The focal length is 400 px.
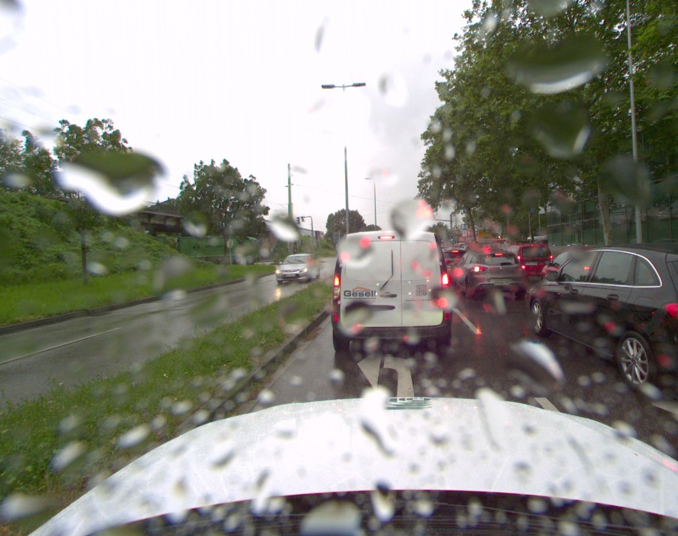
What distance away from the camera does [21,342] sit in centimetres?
1202

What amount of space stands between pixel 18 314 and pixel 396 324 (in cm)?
1140

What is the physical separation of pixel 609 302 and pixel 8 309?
14.3 m

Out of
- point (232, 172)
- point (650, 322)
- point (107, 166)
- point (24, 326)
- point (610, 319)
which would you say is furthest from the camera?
point (232, 172)

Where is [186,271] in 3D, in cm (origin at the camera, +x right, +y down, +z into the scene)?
(-1035, 12, 3010)

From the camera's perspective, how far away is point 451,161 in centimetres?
3033

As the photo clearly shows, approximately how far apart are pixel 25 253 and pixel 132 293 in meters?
9.72

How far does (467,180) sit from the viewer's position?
3327 centimetres

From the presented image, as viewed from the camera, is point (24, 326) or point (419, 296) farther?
point (24, 326)

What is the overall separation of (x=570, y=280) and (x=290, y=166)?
167 ft

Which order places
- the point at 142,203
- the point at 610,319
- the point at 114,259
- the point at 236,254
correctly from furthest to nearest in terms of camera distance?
the point at 236,254
the point at 114,259
the point at 142,203
the point at 610,319

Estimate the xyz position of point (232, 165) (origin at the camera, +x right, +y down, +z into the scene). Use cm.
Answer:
(-813, -807, 3292)

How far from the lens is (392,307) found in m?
5.56

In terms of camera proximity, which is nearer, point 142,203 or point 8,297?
point 8,297

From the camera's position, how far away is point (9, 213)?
25.4 meters

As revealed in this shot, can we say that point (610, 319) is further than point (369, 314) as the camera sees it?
No

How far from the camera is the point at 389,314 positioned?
18.1 ft

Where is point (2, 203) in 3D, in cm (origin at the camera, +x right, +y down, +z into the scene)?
(-2073, -413, 2829)

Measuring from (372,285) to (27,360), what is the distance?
19.8 ft

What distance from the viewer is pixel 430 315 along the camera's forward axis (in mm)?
5515

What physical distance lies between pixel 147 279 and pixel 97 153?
26.7 feet

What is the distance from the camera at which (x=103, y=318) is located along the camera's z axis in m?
14.8

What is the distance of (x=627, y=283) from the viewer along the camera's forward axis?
4066 millimetres
